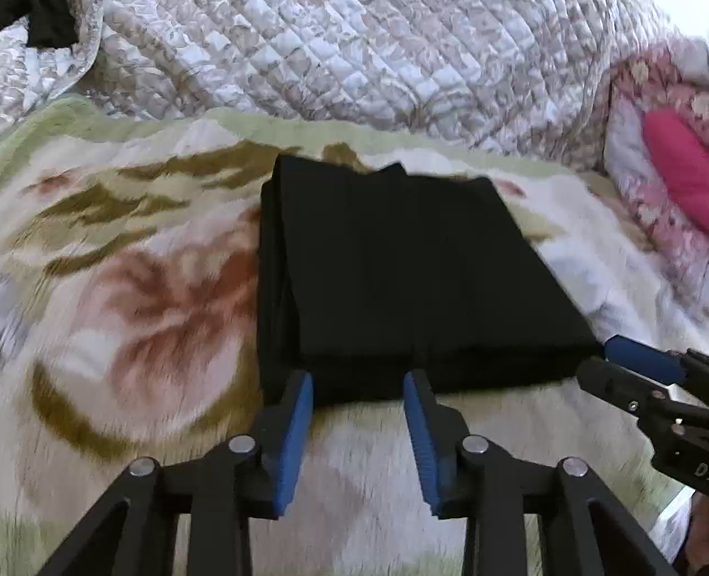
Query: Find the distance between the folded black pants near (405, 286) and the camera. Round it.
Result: Close to 18cm.
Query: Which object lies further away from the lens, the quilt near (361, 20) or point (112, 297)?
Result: The quilt near (361, 20) is farther.
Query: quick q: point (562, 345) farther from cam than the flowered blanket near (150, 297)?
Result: nope
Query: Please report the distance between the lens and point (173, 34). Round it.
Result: Roughly 29cm.
